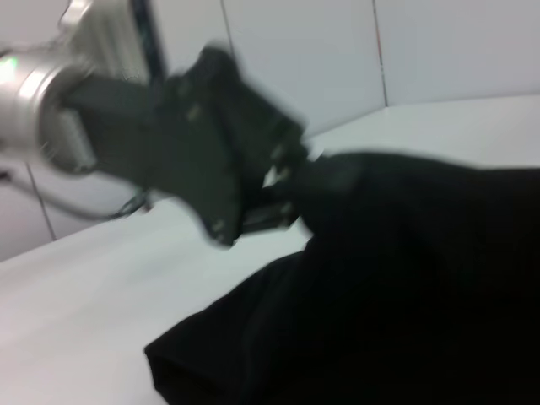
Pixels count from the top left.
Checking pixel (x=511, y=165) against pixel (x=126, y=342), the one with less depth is pixel (x=126, y=342).
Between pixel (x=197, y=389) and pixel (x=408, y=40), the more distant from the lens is pixel (x=408, y=40).
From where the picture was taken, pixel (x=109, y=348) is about 40.3 cm away.
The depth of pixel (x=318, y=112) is 109.4 cm.
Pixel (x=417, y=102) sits 117.0 cm from the camera.
